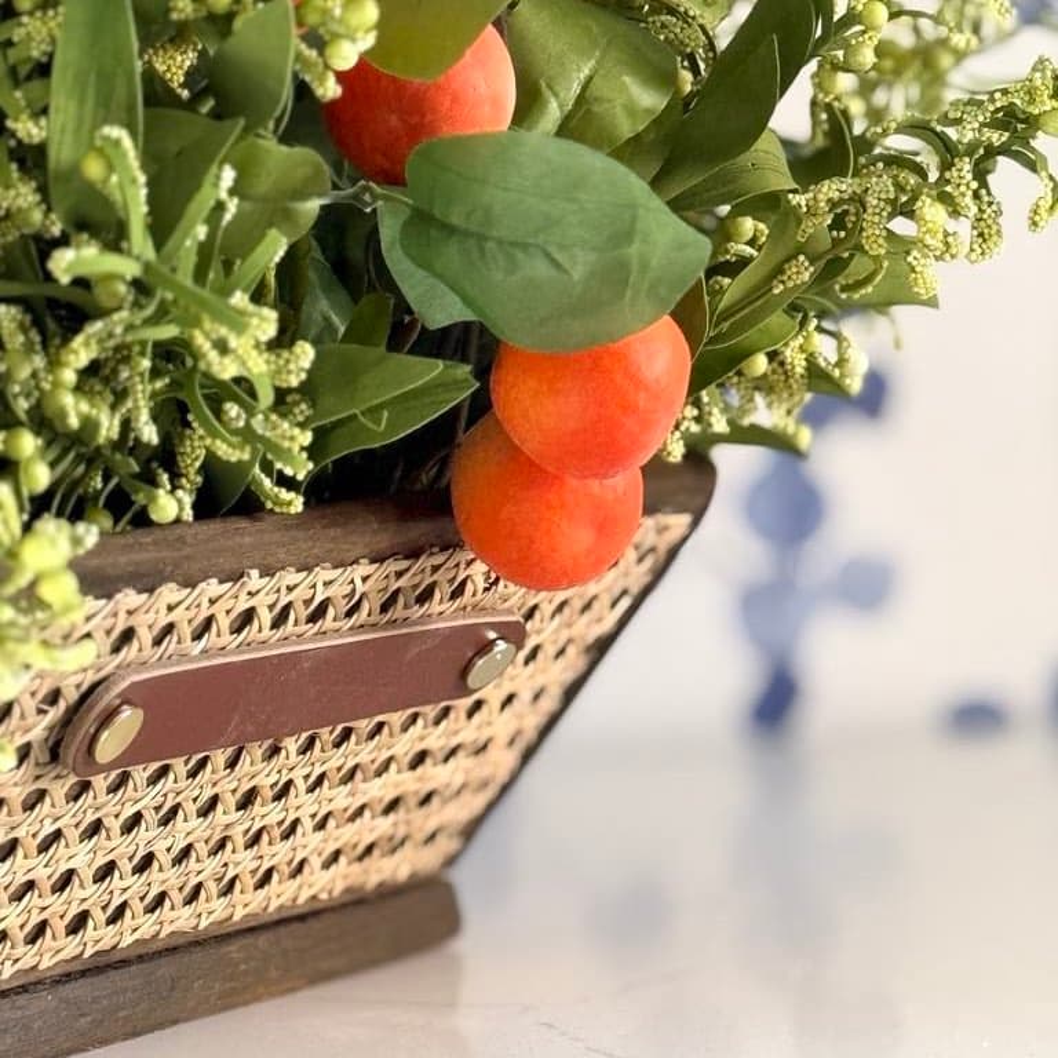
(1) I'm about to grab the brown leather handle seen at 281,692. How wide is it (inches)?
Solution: around 0.9 in
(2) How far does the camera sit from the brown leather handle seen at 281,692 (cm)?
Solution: around 61.9 cm
